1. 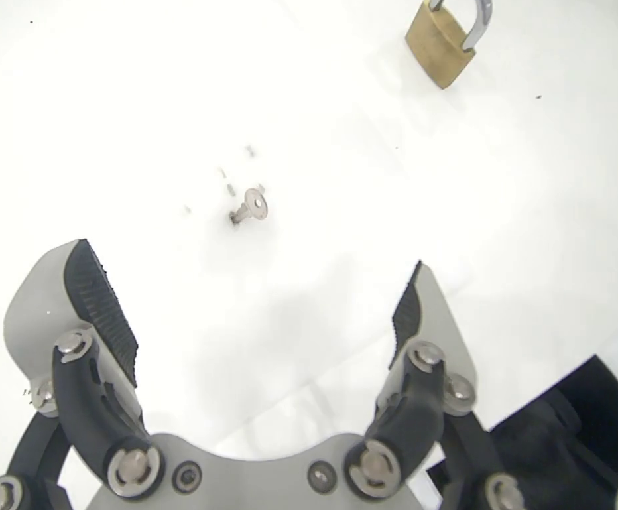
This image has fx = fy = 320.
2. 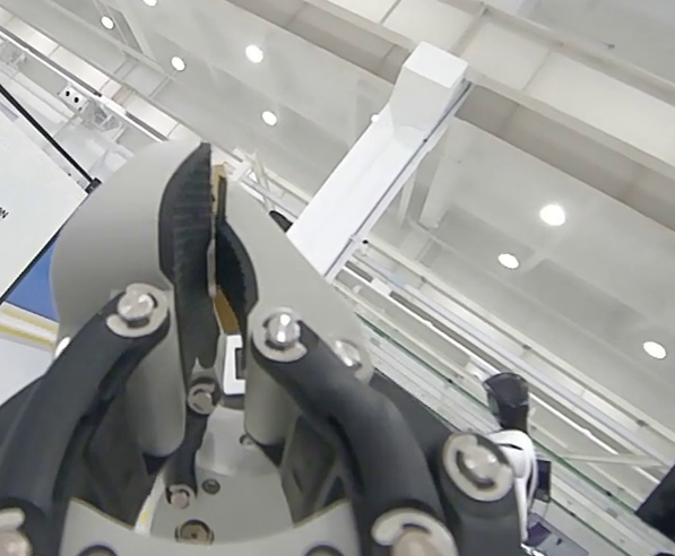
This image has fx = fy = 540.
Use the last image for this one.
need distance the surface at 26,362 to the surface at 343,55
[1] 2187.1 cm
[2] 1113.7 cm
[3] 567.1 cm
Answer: [3] 567.1 cm
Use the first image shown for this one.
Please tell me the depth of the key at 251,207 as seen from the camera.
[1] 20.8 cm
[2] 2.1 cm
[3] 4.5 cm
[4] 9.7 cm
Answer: [1] 20.8 cm
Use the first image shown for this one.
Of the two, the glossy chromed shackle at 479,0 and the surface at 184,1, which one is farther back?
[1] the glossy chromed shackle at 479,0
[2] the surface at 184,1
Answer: [2] the surface at 184,1
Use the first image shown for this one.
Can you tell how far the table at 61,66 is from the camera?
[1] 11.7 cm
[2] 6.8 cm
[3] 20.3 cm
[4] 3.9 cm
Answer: [3] 20.3 cm
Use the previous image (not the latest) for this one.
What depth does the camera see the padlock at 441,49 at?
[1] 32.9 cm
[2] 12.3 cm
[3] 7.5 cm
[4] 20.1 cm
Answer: [4] 20.1 cm
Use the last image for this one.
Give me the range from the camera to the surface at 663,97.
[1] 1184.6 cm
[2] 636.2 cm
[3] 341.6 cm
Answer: [2] 636.2 cm
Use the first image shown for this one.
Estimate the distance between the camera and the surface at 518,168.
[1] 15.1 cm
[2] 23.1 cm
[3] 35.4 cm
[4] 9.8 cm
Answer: [2] 23.1 cm
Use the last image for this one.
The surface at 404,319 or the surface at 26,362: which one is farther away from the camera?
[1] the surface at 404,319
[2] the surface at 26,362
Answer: [1] the surface at 404,319
